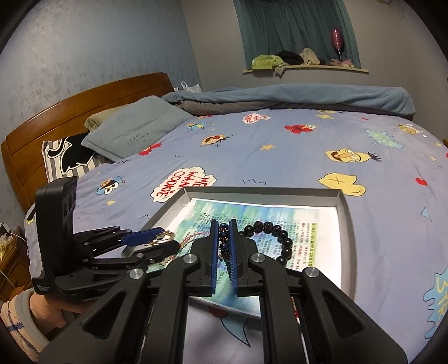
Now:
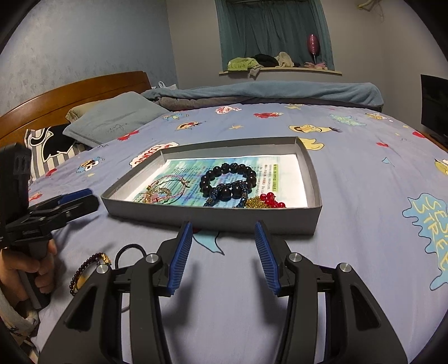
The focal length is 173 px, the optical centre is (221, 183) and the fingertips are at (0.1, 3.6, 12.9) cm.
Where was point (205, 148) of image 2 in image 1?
[235, 193]
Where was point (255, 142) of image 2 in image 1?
[292, 193]
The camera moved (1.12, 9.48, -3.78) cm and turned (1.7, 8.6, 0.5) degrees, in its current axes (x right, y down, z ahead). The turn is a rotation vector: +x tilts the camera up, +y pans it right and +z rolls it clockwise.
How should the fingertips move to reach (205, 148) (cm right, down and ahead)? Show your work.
In image 1: (235, 193)
Lens distortion: small
With the camera's turn undone = (235, 193) rotated by (-1.7, -8.6, -0.5) degrees = (209, 198)
Disparity in y = 198 - 148 = 50 px
Pixels from centre = 198 - 183 = 15 px
Depth = (focal length × move down - pixels from centre × move ahead) / disparity = (173 × 9.48 - 15 × (-3.78)) / 50 = (1640.04 - (-56.7)) / 50 = 1696.74 / 50 = 33.9 cm
Right of the camera ≈ -3.3 cm
Down from the camera ≈ -7.1 cm
Offset = (right, down, depth) - fingertips = (-3.3, -7.1, 33.9) - (0.1, 3.6, 12.9) = (-3.4, -10.7, 21.0) cm
Would the fingertips close on that exact spot? no
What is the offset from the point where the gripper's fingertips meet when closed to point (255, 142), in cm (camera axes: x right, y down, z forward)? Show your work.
In image 1: (292, 193)
Lens distortion: small
With the camera's turn undone = (292, 193) rotated by (-1.7, -8.6, -0.5) degrees = (263, 197)
Disparity in y = 197 - 142 = 55 px
Pixels from centre = 197 - 183 = 14 px
Depth = (focal length × move down - pixels from centre × move ahead) / disparity = (173 × 9.48 - 14 × (-3.78)) / 55 = (1640.04 - (-52.92)) / 55 = 1692.96 / 55 = 30.8 cm
Right of the camera ≈ 6.2 cm
Down from the camera ≈ -7.5 cm
Offset = (right, down, depth) - fingertips = (6.2, -7.5, 30.8) - (0.1, 3.6, 12.9) = (6.1, -11.1, 17.9) cm
Would the fingertips close on that exact spot? no
